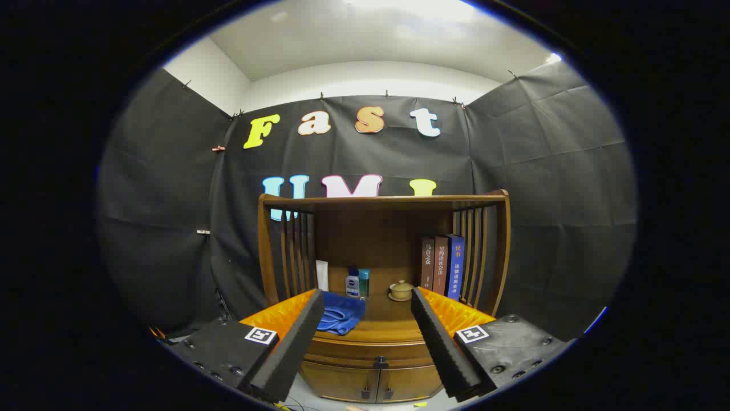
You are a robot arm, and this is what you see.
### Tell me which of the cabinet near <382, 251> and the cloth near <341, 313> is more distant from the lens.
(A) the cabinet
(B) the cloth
(A)

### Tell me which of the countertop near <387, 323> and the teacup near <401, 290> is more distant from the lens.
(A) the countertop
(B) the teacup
(B)

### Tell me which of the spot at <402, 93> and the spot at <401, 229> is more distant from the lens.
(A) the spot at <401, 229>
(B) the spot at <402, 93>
(B)

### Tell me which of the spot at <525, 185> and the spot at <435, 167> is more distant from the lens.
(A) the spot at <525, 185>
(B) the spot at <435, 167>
(B)

